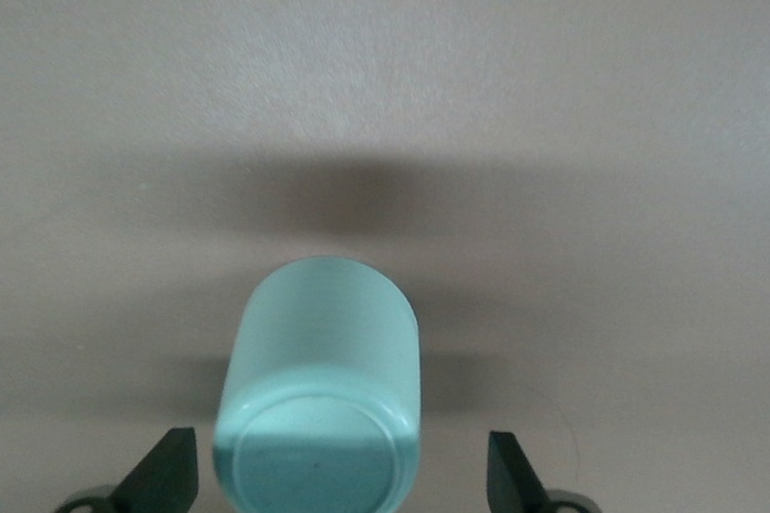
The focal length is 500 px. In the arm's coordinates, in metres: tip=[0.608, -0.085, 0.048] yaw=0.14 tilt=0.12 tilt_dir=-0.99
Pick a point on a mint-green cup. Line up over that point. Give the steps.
Mint-green cup: at (316, 447)
Going straight down, the gripper lands at: (347, 443)
Offset right in the image ≈ -0.008 m
Offset up in the image ≈ 0.017 m
Image right, in the arm's axes = (cos(yaw), sin(yaw)) = (cos(0.14), sin(0.14)) = (0.990, 0.140)
Image up, in the arm's axes = (-sin(yaw), cos(yaw)) = (-0.140, 0.990)
Move = offset right × image right + offset up × image up = -0.008 × (0.990, 0.140) + 0.017 × (-0.140, 0.990) = (-0.010, 0.016) m
New position = tip + move = (0.608, -0.085) + (-0.010, 0.016) = (0.598, -0.069) m
Length of the move = √((-0.010)² + 0.016²) = 0.019 m
Lined up already (within 0.02 m)? 0.019 < 0.02, so yes
